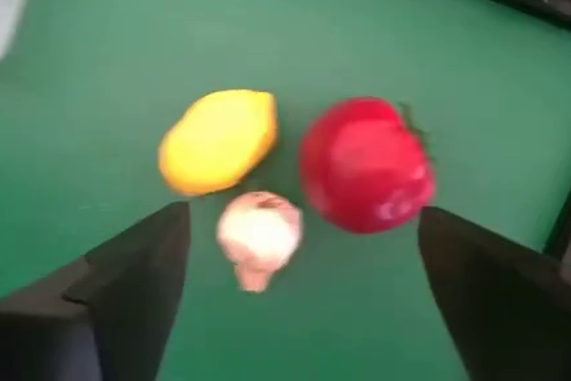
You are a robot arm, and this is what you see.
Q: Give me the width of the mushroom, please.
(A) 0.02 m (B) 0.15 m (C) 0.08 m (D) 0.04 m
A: D
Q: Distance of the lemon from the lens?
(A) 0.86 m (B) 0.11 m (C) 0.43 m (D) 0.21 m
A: D
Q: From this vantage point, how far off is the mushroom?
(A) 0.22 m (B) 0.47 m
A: A
